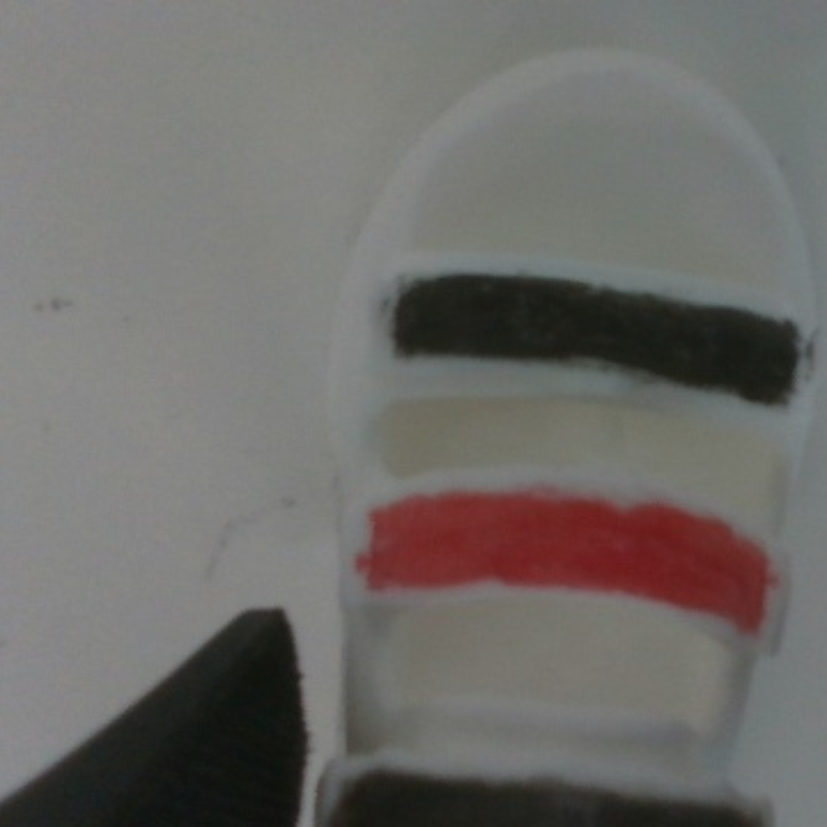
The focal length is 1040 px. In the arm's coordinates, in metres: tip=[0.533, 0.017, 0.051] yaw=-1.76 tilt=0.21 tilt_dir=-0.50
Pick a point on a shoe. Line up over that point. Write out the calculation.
Shoe: at (573, 492)
Going straight down, the gripper lands at: (594, 685)
Gap right in the picture: about -0.003 m
Gap up in the picture: about 0.029 m
Picture right, in the arm's axes = (cos(yaw), sin(yaw)) = (cos(-1.76), sin(-1.76)) = (-0.188, -0.982)
Picture up, in the arm's axes = (-sin(yaw), cos(yaw)) = (0.982, -0.188)
Move = gap right * picture right + gap up * picture up = -0.003 * (-0.188, -0.982) + 0.029 * (0.982, -0.188) = (0.029, -0.003) m
New position = tip + move = (0.533, 0.017) + (0.029, -0.003) = (0.562, 0.014) m
Length of the move = sqrt(0.029^2 + (-0.003)^2) = 0.029 m
Lined up already (within 0.02 m)? 0.029 >= 0.02, so no
